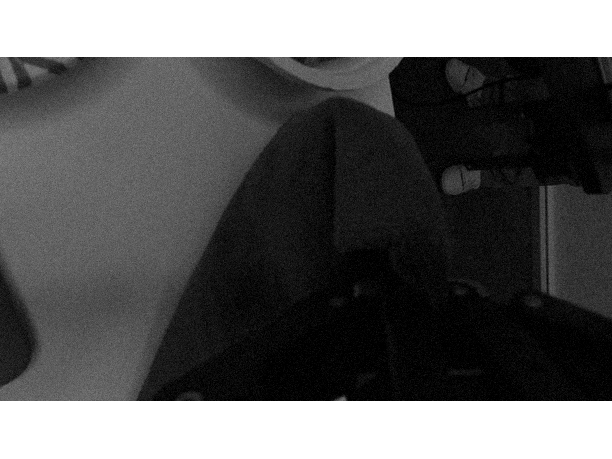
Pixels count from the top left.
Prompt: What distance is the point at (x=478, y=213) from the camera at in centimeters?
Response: 173.5

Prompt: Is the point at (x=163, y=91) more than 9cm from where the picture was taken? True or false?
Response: True.

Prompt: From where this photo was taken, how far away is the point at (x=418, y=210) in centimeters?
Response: 13.6

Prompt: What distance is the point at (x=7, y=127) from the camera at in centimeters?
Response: 19.3

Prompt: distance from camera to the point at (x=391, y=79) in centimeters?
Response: 140.5

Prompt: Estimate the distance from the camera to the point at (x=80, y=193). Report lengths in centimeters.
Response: 21.0

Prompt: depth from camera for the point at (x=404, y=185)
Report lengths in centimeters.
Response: 14.1

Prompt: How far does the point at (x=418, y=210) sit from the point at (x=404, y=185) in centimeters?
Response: 1.1

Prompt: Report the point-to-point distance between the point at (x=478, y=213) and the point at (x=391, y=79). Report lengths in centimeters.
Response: 66.8

